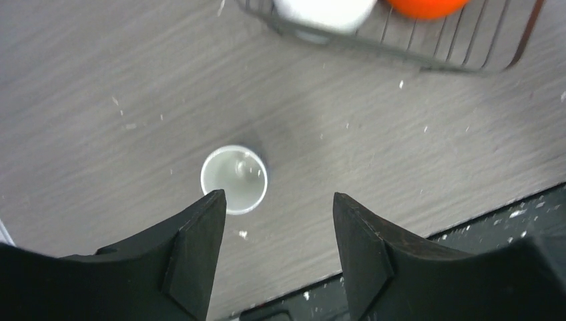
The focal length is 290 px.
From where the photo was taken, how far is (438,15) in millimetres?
305

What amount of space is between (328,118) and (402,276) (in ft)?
1.020

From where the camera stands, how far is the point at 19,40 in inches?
14.91

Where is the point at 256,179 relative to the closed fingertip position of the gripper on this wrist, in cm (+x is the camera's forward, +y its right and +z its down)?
(22.5, -3.1, 0.5)

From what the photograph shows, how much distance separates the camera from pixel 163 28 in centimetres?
36.3

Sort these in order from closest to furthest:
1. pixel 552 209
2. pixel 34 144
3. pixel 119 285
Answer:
1. pixel 119 285
2. pixel 552 209
3. pixel 34 144

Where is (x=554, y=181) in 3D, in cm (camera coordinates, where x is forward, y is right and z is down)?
(34.9, 33.3, 2.5)

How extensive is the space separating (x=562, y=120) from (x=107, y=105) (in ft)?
1.867

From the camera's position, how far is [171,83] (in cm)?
37.1

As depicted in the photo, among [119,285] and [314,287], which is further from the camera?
[314,287]

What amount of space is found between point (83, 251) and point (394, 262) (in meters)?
0.476

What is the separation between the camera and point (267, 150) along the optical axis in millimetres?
372

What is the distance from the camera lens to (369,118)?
0.358m

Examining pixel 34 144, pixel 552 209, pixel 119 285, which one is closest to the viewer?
pixel 119 285

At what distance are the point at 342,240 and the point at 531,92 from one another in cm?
36.7

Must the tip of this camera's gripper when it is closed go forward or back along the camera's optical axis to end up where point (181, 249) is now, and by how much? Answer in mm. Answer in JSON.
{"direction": "back", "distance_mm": 66}

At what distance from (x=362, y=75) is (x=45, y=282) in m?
0.359

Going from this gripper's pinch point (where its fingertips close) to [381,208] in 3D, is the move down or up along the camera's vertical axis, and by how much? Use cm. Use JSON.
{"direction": "down", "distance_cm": 4.2}

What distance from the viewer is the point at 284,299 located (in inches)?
15.56

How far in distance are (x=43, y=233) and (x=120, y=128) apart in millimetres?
198

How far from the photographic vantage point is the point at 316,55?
353mm

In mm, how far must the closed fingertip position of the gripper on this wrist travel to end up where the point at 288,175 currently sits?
225

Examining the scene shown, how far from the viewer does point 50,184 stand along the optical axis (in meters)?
0.401

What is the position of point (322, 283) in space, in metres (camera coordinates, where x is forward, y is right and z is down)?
(0.389, 0.053, 0.165)

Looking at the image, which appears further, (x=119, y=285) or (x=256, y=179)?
(x=256, y=179)

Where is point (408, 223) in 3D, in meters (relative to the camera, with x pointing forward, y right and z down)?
(0.369, 0.162, 0.079)

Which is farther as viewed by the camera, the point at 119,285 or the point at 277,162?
the point at 277,162
